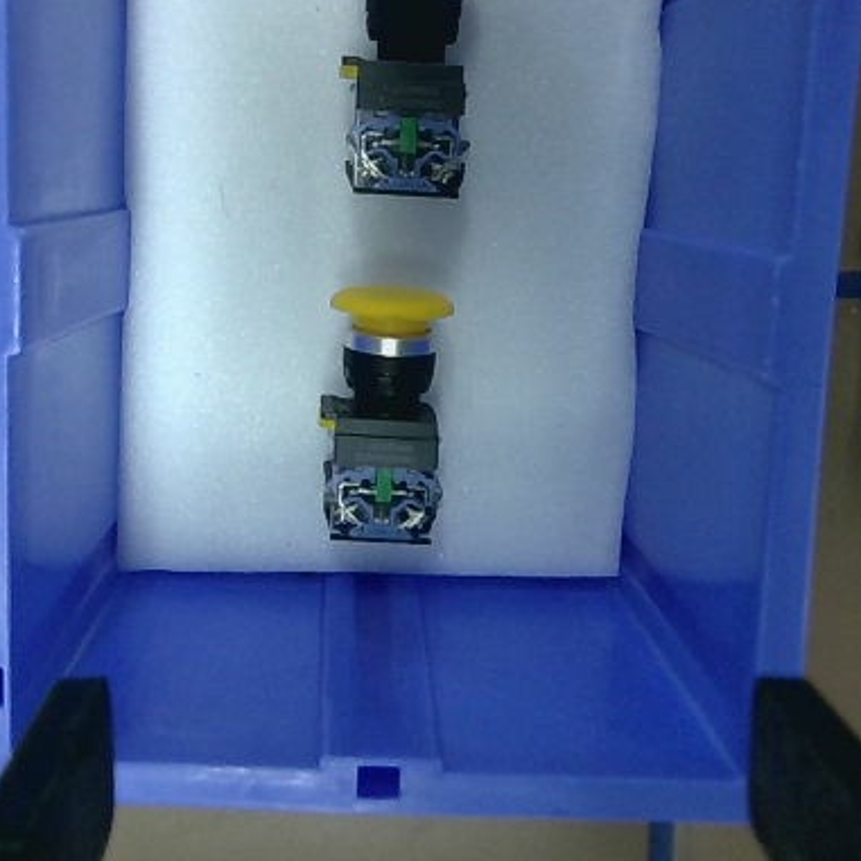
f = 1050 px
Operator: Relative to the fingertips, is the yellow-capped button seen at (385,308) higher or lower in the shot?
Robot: higher
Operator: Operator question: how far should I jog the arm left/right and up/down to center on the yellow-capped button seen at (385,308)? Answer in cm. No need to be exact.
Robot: left 1 cm; up 4 cm
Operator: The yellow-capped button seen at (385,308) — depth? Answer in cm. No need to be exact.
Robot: 32 cm
